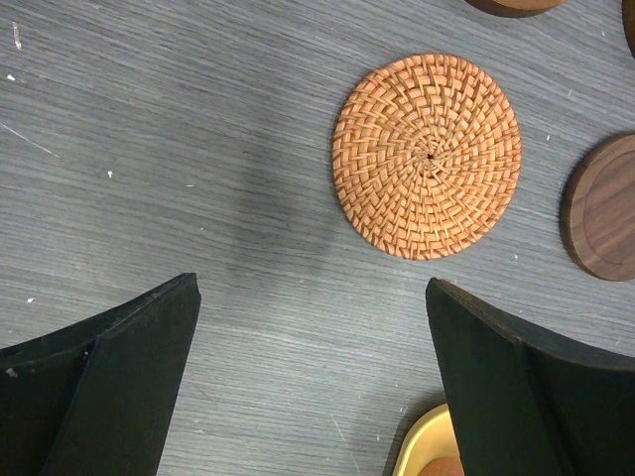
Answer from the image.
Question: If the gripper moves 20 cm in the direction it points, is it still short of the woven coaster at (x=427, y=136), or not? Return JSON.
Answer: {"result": false}

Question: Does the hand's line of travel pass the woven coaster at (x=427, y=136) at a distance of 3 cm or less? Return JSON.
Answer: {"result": false}

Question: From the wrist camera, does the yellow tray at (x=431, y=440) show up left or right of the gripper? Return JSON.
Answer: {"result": "right"}

